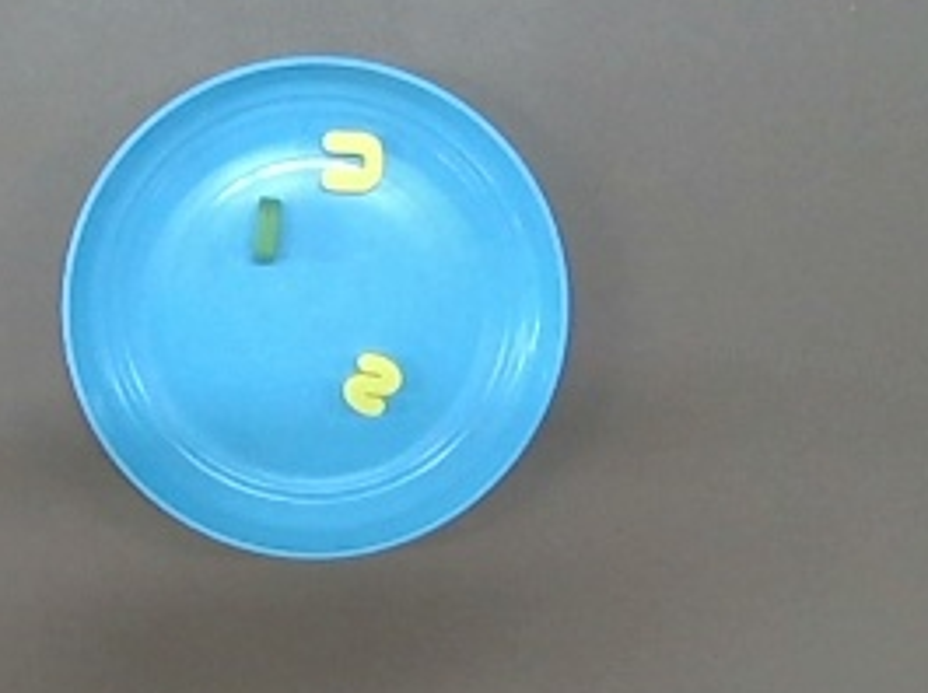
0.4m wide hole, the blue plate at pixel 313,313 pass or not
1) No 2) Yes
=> 2)
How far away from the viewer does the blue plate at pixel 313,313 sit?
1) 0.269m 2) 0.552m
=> 2)
